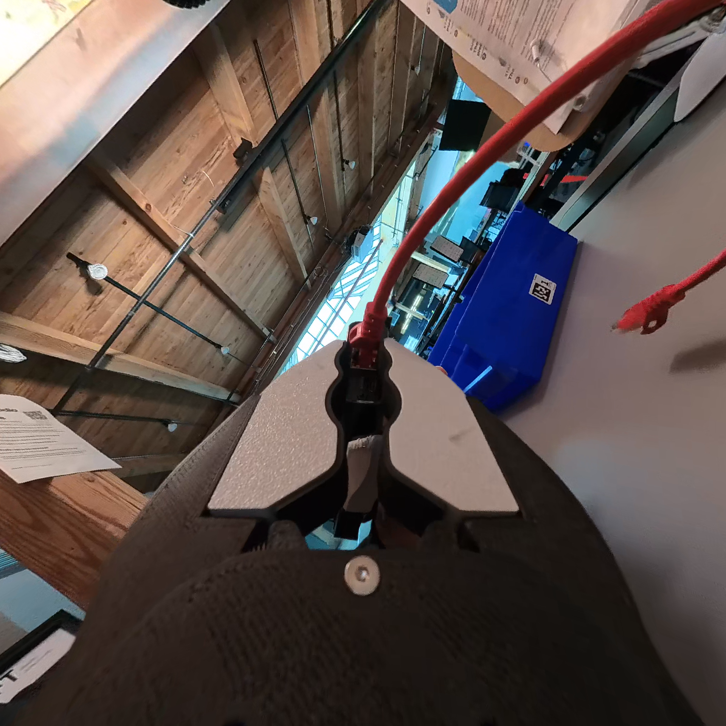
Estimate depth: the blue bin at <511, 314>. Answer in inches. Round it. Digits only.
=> 14
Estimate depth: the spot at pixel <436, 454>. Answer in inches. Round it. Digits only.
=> 3
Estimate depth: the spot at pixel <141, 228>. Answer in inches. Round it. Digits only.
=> 106
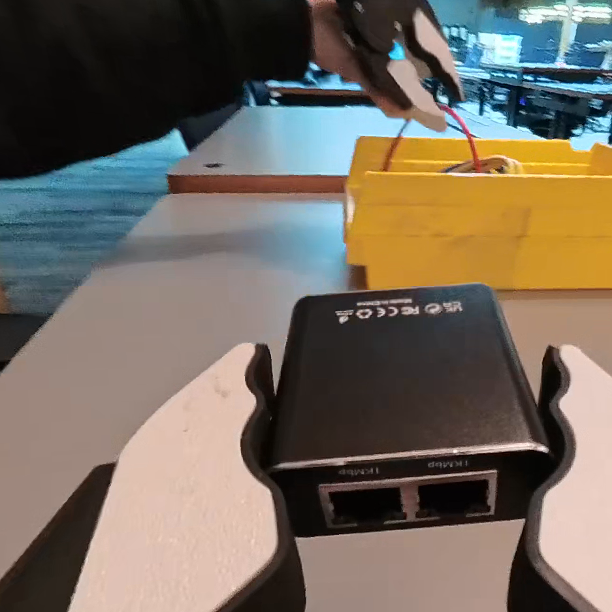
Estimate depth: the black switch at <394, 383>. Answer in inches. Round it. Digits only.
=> 4
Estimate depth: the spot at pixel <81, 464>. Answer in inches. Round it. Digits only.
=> 11
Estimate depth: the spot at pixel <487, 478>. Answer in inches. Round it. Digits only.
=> 3
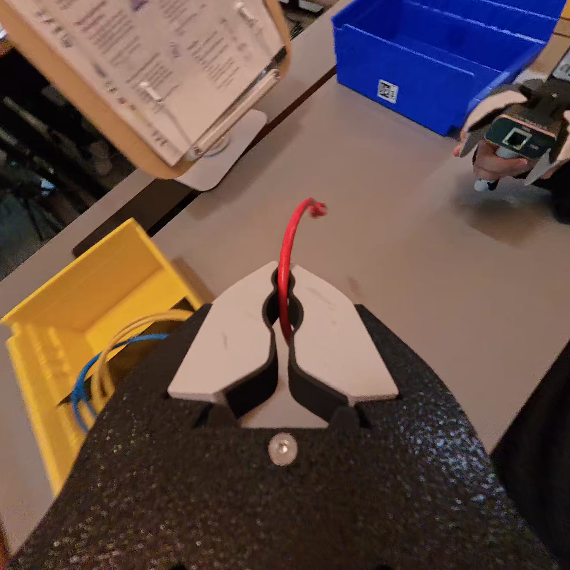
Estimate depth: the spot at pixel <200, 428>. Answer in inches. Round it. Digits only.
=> 2
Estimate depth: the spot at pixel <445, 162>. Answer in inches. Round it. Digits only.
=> 16
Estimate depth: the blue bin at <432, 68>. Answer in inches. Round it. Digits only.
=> 14
